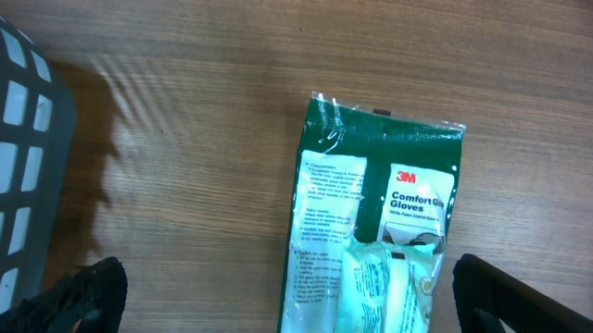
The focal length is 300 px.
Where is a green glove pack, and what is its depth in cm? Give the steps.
Location: (380, 160)
Endpoints: (292, 211), (445, 241)
Size in the image = √((445 − 292)² + (241 − 211)²) = 156 px
Real size ≈ 12.7 cm
Distance = focal length × real size ÷ size in the image = 300 × 12.7 ÷ 156 = 24.4 cm
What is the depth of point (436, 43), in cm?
26.6
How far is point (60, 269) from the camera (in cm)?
22.2
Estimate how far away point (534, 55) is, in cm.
27.7
